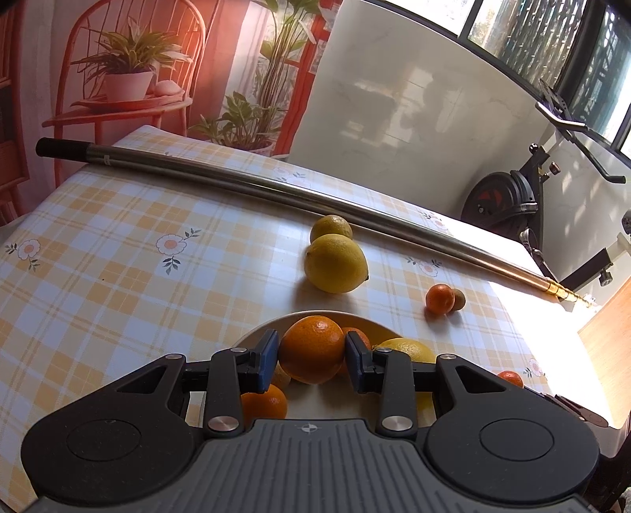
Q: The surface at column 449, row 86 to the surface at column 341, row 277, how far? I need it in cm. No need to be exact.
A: 139
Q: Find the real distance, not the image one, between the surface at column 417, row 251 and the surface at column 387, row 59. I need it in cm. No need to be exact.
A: 115
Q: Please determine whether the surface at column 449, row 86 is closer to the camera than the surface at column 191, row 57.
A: No.
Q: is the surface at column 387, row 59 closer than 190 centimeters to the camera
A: Yes.
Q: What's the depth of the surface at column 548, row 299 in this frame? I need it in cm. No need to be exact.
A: 45
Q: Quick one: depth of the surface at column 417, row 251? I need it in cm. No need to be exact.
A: 41
